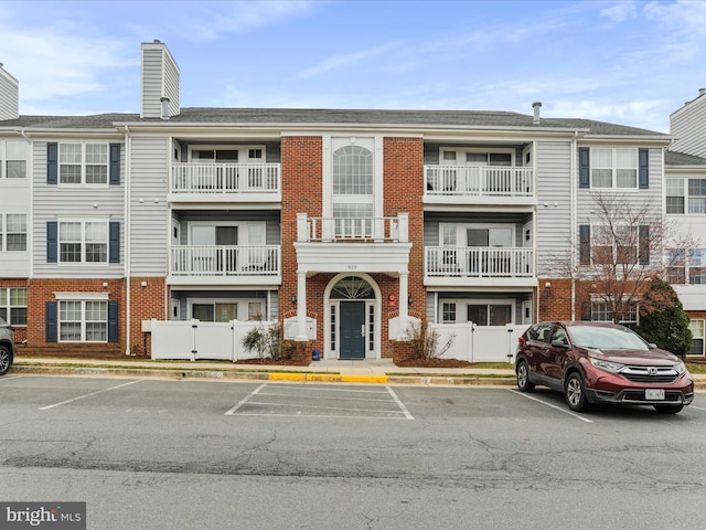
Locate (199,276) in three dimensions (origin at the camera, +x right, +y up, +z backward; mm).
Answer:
(-5459, -411, -20625)

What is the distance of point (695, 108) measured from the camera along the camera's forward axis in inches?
1065

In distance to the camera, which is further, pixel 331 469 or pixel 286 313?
pixel 286 313

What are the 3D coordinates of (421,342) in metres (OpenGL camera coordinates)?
(2.23, -2.52, -18.84)

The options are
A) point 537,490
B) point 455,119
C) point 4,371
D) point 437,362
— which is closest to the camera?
point 537,490

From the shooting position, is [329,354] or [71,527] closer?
[71,527]

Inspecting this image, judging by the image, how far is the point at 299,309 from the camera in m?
19.4

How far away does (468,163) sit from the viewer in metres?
22.3

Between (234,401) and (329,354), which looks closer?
(234,401)

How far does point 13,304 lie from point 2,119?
28.0 ft

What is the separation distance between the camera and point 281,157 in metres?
20.8

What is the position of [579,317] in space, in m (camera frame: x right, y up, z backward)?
(8.29, -1.92, -21.25)

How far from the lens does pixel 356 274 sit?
2069cm

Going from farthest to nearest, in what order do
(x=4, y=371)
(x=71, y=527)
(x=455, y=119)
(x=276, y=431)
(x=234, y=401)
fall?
(x=455, y=119) → (x=4, y=371) → (x=234, y=401) → (x=276, y=431) → (x=71, y=527)

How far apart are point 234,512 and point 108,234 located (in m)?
18.0

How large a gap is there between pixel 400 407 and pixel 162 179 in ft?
45.0

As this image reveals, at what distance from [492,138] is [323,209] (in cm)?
671

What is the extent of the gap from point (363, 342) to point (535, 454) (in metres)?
13.3

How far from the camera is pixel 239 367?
17141 millimetres

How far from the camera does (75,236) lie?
21219mm

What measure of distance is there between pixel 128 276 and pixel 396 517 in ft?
58.0

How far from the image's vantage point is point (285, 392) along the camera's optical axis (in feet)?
43.0

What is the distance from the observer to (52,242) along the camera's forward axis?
2109 cm
